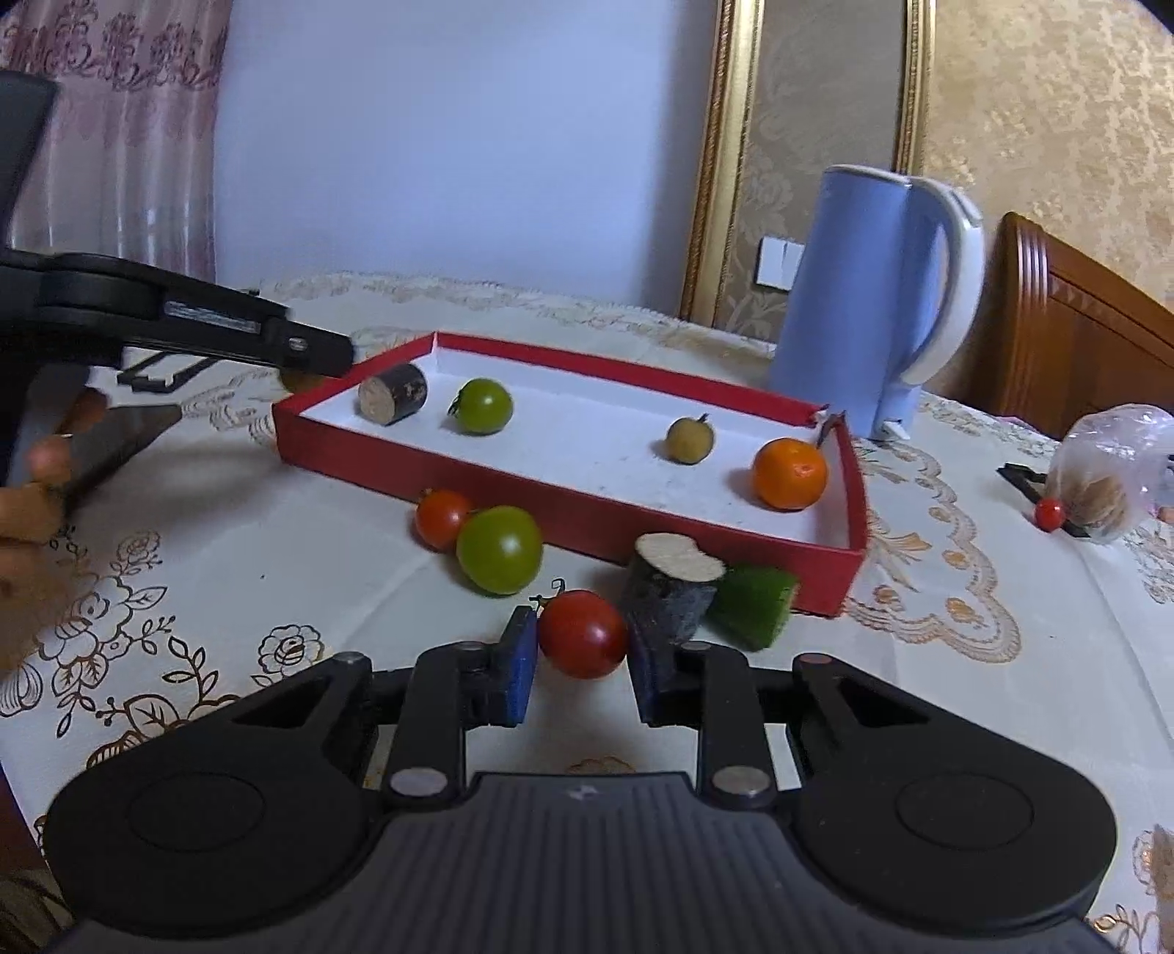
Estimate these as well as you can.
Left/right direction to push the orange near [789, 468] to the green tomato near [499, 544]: left.
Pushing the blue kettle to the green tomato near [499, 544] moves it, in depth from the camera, closer
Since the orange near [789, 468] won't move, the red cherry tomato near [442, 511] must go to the right in the image to meet it.
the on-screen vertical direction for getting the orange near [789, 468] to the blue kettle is up
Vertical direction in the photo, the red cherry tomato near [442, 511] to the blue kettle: up.
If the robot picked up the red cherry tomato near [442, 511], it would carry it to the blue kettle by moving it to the right in the frame.
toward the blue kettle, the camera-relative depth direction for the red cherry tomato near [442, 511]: farther
